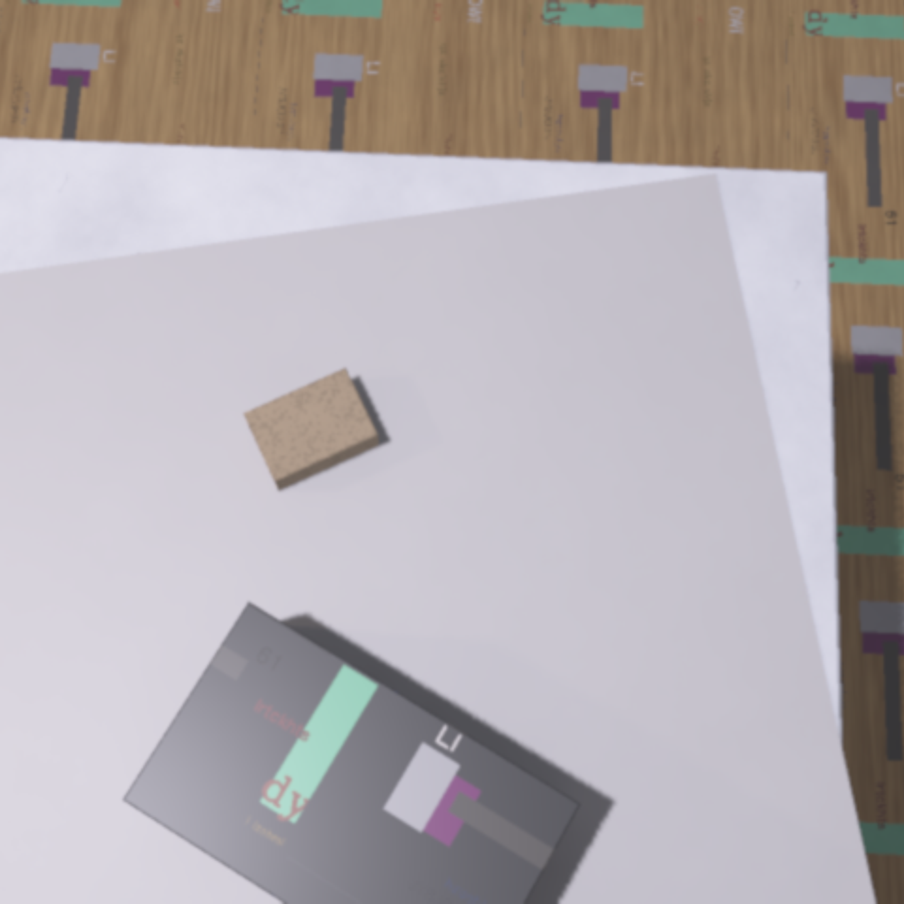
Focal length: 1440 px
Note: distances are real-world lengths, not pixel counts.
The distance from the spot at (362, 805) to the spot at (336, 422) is 197 millimetres.
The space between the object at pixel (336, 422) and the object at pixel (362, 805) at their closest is 68 millimetres.
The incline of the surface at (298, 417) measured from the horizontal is 0°.
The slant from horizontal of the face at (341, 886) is 0°.
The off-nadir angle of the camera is 14°.
